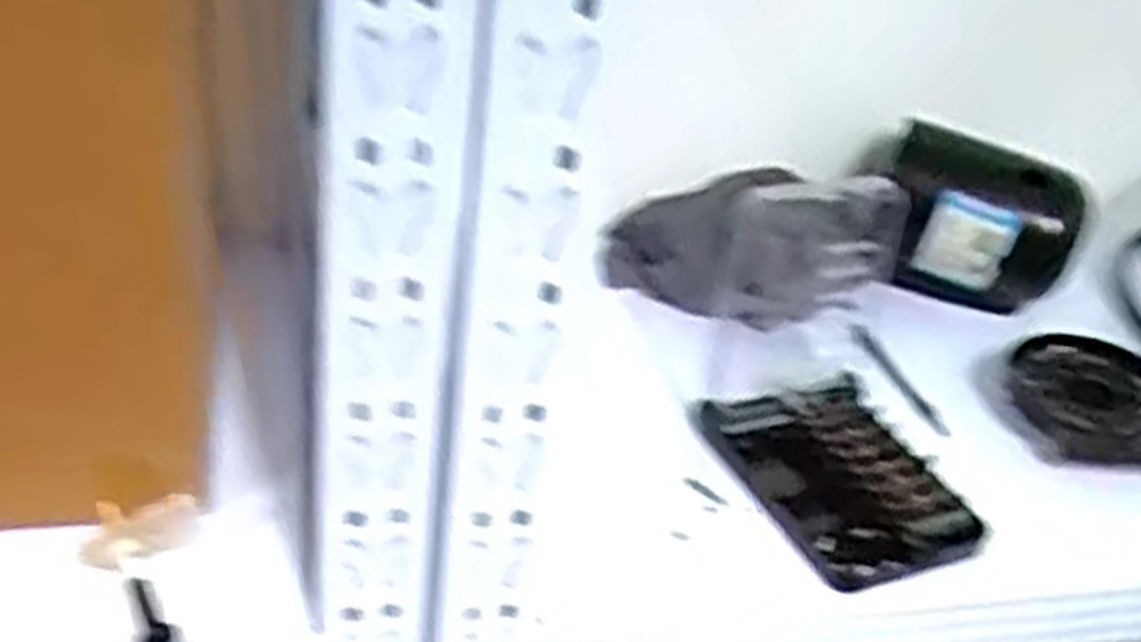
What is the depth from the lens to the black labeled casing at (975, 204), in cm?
93.7
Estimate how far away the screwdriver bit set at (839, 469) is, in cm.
72.5
